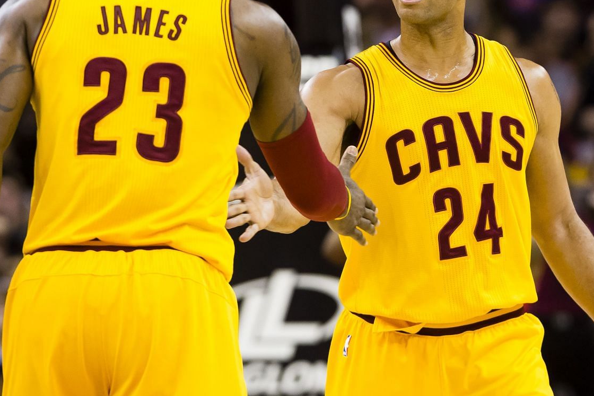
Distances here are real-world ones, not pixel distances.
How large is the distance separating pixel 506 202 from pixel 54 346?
2.57 m

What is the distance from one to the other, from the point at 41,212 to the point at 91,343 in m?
0.46

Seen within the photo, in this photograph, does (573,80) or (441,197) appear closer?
(441,197)

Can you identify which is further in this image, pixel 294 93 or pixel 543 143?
pixel 543 143

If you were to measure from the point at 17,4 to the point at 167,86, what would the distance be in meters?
0.51

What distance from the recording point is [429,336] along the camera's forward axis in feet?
32.5

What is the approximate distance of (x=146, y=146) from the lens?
7938 mm

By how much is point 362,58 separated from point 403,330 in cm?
111

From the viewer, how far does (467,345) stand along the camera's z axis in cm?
983

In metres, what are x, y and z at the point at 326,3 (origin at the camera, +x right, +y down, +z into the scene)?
(0.17, -1.11, 16.38)

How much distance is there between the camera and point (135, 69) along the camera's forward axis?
315 inches

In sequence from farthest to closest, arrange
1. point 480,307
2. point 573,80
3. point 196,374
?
point 573,80 → point 480,307 → point 196,374

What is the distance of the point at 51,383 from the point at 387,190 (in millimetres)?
2381

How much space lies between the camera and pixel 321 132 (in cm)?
996

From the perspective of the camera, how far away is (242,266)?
51.4 ft

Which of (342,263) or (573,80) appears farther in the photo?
(573,80)

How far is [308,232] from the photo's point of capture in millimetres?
15730

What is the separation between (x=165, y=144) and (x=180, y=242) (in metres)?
0.29

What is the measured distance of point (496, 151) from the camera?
10065 mm

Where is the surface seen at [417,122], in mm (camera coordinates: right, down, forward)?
(425, -265, 10101)

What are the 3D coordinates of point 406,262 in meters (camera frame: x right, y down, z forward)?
(0.38, 0.22, 9.94)

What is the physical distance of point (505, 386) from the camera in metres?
9.73

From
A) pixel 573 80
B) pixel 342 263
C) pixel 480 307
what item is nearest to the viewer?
pixel 480 307
